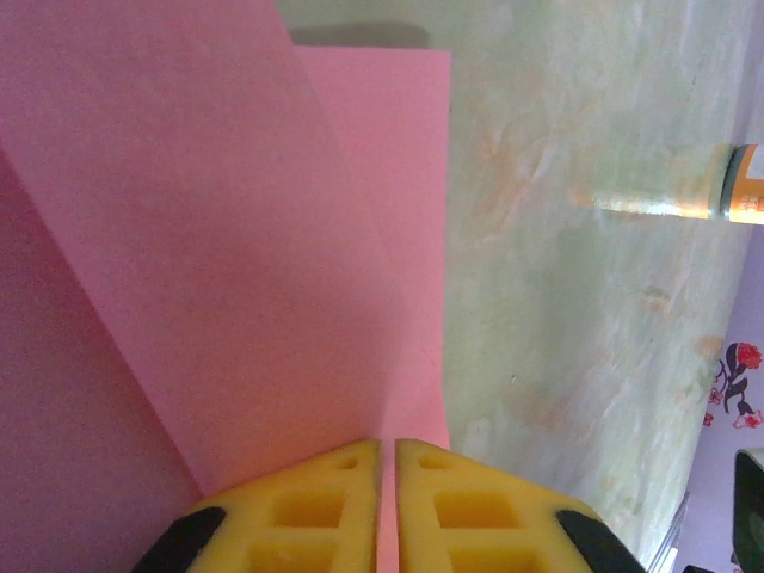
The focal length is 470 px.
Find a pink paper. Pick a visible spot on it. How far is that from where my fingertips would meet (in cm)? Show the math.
Where the fingertips would meet: at (387, 432), depth: about 9.5 cm
Pink paper: at (168, 140), depth: about 5.5 cm
Ahead = object depth - fingertip depth = 5.5 - 9.5 = -4.0 cm
Right of the fingertips: about -2.6 cm
Down from the fingertips: about -4.7 cm
Straight-line distance = sqrt(ahead^2 + right^2 + down^2) = sqrt((-4.0)^2 + (-2.6)^2 + (-4.7)^2) = 6.7 cm
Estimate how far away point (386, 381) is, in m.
0.090
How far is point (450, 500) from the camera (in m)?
0.071
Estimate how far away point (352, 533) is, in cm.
5.9
